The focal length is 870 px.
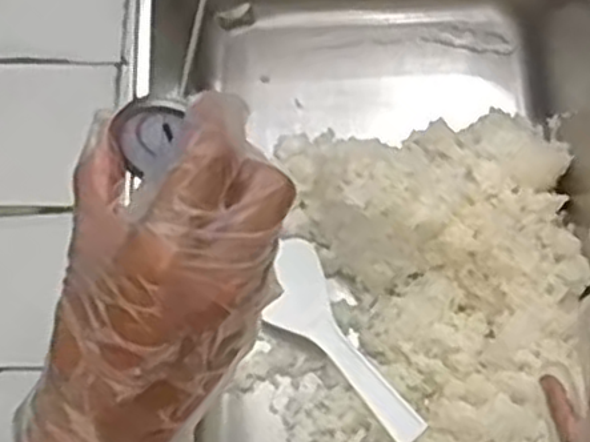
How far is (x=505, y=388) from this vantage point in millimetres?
561

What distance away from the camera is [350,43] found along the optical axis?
0.754 metres

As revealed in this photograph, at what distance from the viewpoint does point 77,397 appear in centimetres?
35.2

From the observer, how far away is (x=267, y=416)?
0.636 metres

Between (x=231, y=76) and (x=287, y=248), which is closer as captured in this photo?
(x=287, y=248)

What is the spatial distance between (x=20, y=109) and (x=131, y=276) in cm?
149.6

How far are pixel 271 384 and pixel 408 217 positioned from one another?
0.163 metres

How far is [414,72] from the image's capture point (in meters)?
0.753

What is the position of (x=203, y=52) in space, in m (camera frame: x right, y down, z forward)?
(-0.075, -0.139, 0.740)

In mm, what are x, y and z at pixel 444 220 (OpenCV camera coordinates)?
(105, 0, 601)

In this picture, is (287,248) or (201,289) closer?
(201,289)

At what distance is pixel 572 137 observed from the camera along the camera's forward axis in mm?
628

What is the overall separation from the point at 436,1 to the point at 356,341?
0.304 metres

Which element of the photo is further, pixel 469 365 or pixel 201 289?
pixel 469 365

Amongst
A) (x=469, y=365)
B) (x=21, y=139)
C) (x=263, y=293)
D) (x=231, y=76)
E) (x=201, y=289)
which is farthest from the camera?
(x=21, y=139)

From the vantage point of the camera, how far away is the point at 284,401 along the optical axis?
2.078 feet

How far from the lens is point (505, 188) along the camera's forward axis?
0.627 metres

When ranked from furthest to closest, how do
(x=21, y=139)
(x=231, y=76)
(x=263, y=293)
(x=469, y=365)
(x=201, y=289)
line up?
(x=21, y=139), (x=231, y=76), (x=469, y=365), (x=263, y=293), (x=201, y=289)

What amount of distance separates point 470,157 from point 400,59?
5.76 inches

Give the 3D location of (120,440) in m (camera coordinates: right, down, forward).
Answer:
(-0.070, 0.089, 0.358)

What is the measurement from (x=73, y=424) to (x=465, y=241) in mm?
330

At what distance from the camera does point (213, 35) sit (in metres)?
0.744

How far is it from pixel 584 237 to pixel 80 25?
1.452 metres
